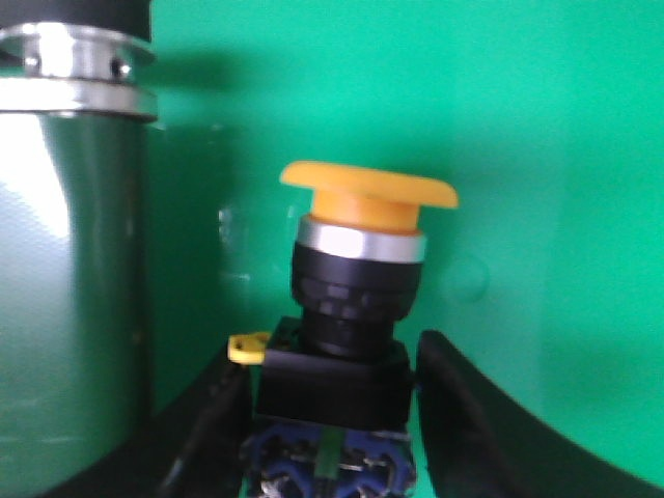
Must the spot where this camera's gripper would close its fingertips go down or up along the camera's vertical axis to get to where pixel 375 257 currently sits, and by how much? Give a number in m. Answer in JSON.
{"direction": "up", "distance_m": 0.028}

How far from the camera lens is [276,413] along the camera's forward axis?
8.2 cm

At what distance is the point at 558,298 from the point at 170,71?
0.489 feet

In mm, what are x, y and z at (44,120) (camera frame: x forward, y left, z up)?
(92, 51, 21)

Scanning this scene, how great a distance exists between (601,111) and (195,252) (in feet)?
0.473

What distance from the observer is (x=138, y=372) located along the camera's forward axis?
10.4cm

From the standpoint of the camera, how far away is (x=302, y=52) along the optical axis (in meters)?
0.162

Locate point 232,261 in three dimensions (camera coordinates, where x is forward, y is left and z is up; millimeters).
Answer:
(163, 31, -8)

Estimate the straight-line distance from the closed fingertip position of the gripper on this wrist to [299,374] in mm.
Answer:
24

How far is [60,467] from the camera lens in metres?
0.096

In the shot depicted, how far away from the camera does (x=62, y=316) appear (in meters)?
0.094

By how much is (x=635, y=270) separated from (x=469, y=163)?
7.1 centimetres

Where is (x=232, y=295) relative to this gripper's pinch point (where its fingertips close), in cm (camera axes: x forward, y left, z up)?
(4.7, 3.4, 1.3)

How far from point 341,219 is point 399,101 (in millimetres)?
84

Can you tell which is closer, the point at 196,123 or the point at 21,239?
the point at 21,239

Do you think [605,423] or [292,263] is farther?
[605,423]

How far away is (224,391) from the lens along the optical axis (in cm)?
9.0

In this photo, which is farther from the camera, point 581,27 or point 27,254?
point 581,27

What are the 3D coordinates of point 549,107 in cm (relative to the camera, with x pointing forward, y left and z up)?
(17.4, -7.5, 4.4)

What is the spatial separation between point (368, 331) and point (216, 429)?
34 mm

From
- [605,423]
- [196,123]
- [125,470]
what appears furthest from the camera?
[605,423]

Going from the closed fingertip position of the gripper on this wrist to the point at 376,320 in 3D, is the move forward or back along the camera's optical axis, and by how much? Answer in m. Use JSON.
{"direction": "back", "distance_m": 0.019}

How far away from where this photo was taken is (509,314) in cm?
17.8

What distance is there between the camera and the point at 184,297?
16.2 cm

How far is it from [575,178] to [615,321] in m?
0.053

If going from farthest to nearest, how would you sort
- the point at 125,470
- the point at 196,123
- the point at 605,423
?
the point at 605,423
the point at 196,123
the point at 125,470

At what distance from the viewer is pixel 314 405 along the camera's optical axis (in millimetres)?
95
